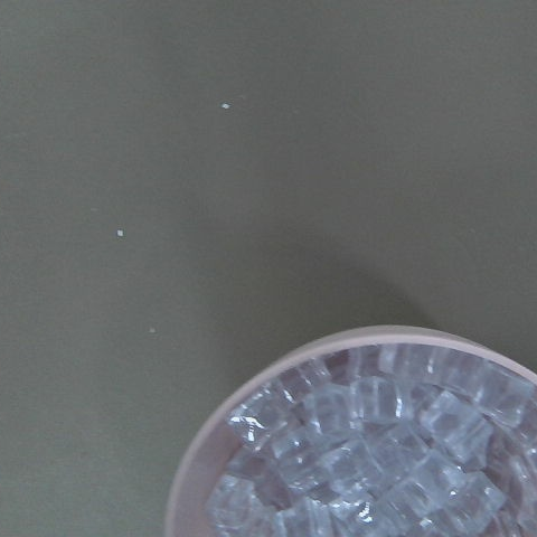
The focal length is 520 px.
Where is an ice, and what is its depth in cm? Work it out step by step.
Location: (503, 394)
Endpoints: (480, 385), (524, 407)
Size in the image = sqrt((524 - 480)^2 + (407 - 385)^2) = 49 px
True size: about 2.4 cm
Depth = focal length * true size / size in the image = 520 * 2.4 / 49 = 25.5 cm
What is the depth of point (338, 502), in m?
0.259
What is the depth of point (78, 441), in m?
0.327
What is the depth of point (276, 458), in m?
0.256
